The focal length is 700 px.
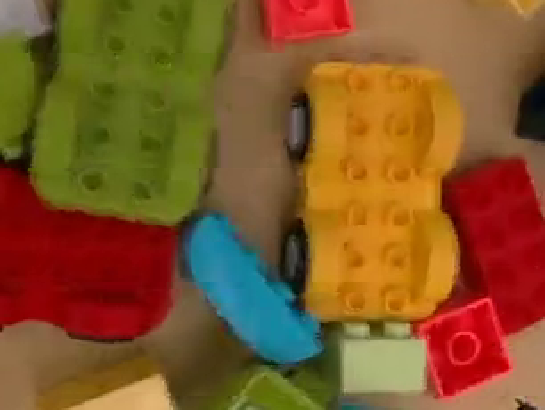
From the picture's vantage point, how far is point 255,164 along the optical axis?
27.7 centimetres

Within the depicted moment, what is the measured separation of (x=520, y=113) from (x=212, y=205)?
0.133 meters

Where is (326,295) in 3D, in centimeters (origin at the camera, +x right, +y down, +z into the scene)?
(1.9, 3.3, 25.7)

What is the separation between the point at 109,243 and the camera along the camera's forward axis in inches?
9.32

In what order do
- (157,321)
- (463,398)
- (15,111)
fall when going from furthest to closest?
(463,398) > (157,321) > (15,111)

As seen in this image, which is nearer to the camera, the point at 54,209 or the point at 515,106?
the point at 54,209

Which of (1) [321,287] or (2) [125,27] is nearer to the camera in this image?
(2) [125,27]

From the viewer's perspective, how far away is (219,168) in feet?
0.896

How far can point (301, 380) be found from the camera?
26.2cm

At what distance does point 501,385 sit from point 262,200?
0.430 feet

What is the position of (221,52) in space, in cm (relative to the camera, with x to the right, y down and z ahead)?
(-1.9, -5.4, 24.9)

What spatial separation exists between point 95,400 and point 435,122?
15.7 centimetres

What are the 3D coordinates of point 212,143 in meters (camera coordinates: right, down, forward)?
(-0.022, -0.022, 0.252)

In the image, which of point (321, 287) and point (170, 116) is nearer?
point (170, 116)

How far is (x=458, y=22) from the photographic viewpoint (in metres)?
0.297

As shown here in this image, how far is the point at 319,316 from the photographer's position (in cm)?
26.1

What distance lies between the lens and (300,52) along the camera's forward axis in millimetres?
280

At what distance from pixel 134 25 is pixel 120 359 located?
0.124 m

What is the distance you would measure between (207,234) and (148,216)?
2.3cm

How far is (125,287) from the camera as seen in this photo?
238 millimetres

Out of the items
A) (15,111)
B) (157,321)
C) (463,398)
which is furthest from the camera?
(463,398)

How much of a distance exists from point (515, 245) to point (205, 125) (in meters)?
0.133

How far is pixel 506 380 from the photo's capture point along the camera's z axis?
306 mm
